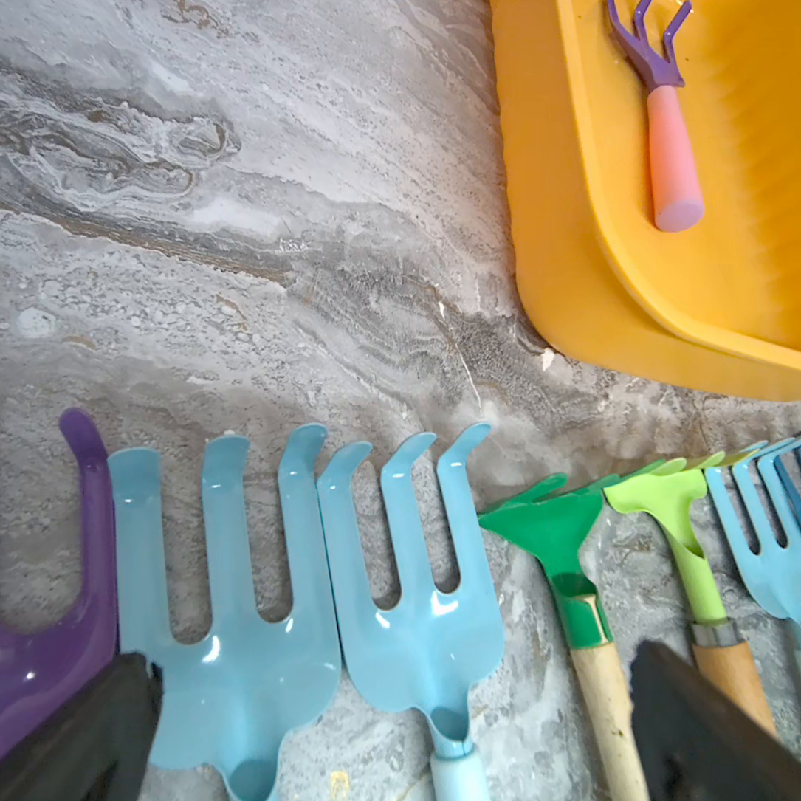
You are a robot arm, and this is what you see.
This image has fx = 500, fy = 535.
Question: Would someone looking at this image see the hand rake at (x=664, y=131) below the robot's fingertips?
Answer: no

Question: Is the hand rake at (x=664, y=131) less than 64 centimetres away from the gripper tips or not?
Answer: yes

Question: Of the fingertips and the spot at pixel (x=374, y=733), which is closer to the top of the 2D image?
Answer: the fingertips

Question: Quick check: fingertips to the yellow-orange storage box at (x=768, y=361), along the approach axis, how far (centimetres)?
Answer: 13 centimetres

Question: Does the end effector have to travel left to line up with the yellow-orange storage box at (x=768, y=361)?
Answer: no

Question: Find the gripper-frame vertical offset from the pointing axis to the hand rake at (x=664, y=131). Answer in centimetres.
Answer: up: 8 centimetres

